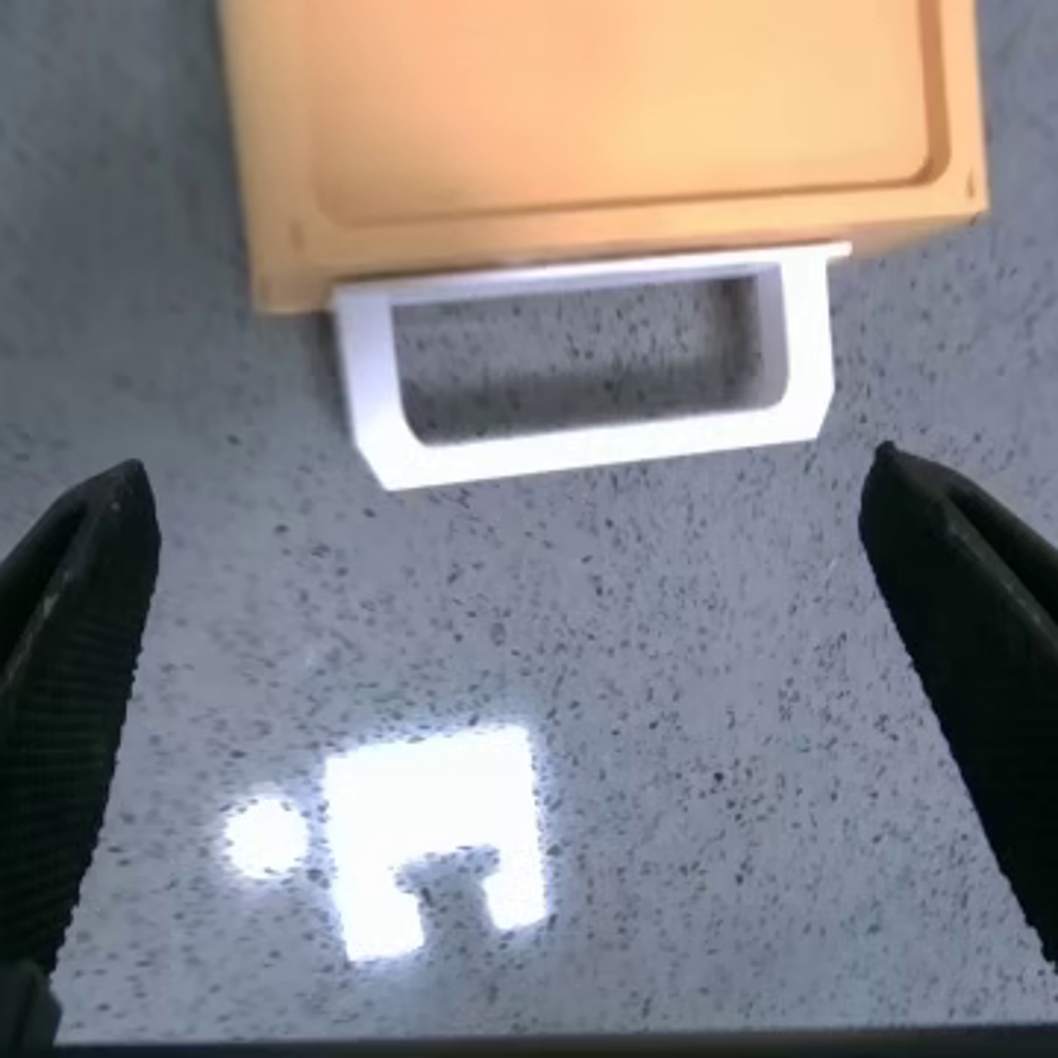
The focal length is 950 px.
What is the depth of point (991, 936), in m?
0.358
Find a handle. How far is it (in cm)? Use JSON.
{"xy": [415, 465], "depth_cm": 26.5}
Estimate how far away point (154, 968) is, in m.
0.302
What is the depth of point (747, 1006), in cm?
34.1
